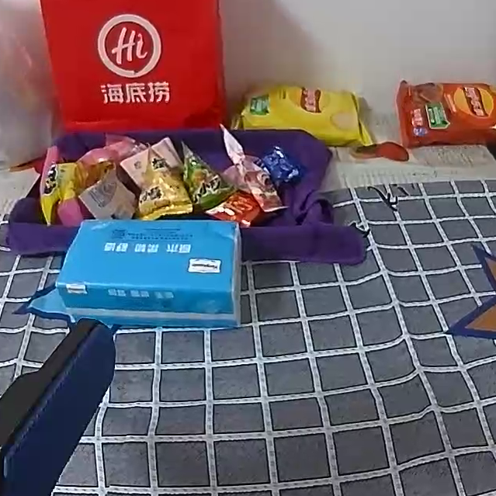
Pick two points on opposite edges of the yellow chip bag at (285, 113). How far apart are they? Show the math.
Real span ~ 17.5 cm
Endpoints: (240, 109), (366, 121)
Span in the image = sqrt((366 - 240)**2 + (121 - 109)**2) = 127 px
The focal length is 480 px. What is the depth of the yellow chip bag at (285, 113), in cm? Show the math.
Distance = focal length * real span / span in the image = 480 * 17.5 / 127 = 66.1 cm
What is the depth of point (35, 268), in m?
0.43
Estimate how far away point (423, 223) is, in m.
0.52
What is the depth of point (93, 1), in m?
0.51
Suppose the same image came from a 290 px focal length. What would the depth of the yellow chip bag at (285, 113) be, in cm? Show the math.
Distance = focal length * real span / span in the image = 290 * 17.5 / 127 = 40.0 cm
